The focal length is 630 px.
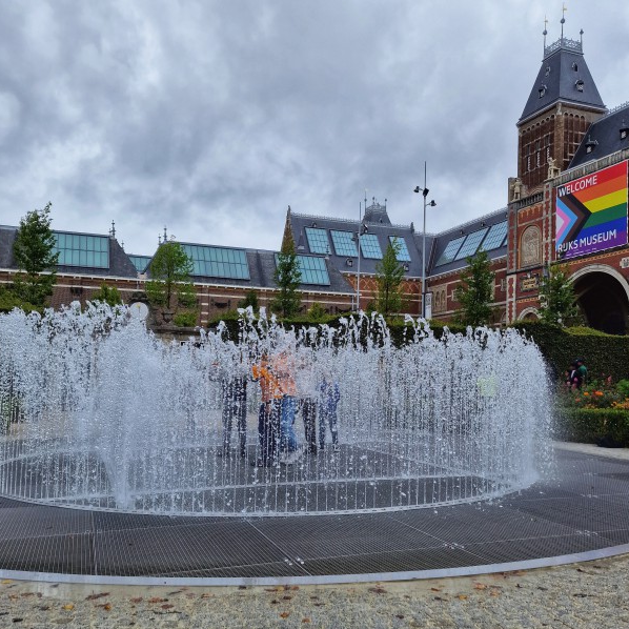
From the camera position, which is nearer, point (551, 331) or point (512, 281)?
point (551, 331)

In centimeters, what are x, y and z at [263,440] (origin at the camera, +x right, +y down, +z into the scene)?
(-80, 197, 991)

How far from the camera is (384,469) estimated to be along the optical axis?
1017cm

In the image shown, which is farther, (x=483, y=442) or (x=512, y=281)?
(x=512, y=281)

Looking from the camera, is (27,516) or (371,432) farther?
(371,432)

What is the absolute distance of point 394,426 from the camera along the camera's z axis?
17920mm

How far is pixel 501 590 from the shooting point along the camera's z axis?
4.75 metres

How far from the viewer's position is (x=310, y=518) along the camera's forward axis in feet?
22.7

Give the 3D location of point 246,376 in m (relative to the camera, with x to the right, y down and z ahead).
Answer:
(-1.16, 1.05, 10.82)

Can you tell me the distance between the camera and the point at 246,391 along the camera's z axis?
11.2 meters

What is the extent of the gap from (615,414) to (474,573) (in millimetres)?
11070

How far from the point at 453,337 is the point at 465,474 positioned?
1473cm

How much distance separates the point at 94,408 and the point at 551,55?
43.2m

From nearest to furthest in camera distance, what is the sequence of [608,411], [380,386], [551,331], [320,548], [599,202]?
1. [320,548]
2. [608,411]
3. [380,386]
4. [551,331]
5. [599,202]

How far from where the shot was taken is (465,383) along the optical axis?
56.1 ft

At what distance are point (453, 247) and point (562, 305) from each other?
2429 centimetres

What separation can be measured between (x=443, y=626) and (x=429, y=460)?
24.6 ft

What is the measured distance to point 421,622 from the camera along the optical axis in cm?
415

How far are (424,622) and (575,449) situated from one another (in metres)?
11.2

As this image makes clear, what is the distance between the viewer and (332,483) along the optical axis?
29.1ft

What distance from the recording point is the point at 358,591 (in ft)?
15.3

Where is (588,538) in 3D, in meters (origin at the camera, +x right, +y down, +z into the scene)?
(2.72, 2.22, 6.29)

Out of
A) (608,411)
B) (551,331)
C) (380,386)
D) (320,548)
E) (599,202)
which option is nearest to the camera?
(320,548)
